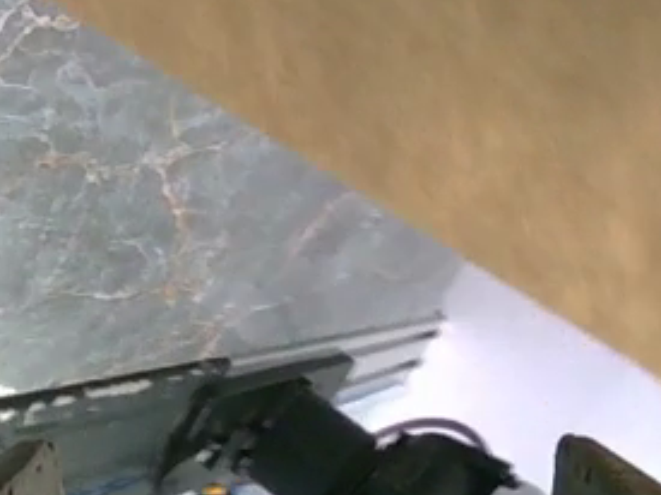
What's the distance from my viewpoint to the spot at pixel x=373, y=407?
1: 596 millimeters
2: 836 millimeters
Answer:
2
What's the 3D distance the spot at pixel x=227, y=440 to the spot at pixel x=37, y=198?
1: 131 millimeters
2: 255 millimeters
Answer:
2
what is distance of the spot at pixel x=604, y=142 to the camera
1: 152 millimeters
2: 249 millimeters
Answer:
1
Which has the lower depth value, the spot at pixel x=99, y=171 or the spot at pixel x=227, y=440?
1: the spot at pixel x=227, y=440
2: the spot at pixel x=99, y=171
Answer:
2
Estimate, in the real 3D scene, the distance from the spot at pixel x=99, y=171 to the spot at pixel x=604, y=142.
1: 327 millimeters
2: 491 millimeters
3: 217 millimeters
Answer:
3
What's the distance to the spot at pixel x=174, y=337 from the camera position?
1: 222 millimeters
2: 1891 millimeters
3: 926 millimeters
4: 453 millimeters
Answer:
4
